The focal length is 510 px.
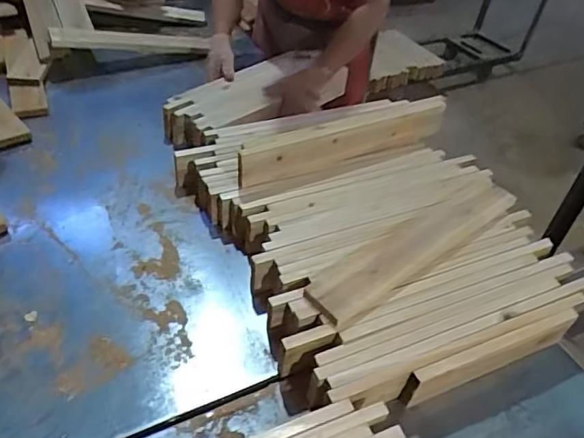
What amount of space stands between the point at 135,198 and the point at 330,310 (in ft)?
1.727

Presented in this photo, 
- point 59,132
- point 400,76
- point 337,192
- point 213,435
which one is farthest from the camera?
point 400,76

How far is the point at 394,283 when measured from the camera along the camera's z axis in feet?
2.689

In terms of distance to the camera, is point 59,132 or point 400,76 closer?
point 59,132

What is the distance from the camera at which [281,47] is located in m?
1.556

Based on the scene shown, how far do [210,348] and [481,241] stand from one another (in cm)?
51.8

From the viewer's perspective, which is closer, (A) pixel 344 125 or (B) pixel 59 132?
(A) pixel 344 125

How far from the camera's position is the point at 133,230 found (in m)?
0.975

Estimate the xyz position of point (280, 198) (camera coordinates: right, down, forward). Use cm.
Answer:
(-2.1, -3.9, 96.3)

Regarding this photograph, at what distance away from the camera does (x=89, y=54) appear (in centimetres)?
143.3

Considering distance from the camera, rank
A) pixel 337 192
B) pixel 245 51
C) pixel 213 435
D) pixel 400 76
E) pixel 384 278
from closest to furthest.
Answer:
pixel 213 435, pixel 384 278, pixel 337 192, pixel 245 51, pixel 400 76

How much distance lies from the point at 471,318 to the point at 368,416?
0.248 m

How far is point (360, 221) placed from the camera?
3.079ft

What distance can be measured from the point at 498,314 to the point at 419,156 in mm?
425

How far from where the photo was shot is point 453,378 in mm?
772

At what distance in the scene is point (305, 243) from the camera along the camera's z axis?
886mm

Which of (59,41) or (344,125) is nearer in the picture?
(344,125)

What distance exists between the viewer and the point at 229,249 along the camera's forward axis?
968 millimetres

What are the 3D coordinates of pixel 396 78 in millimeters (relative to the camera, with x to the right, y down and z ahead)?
(563, -754, 2739)

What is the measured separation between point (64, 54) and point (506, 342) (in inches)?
52.24

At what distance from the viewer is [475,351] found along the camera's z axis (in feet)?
2.488

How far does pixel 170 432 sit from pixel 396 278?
0.409 metres

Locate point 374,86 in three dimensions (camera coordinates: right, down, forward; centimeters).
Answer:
(43.7, -70.5, 270.4)
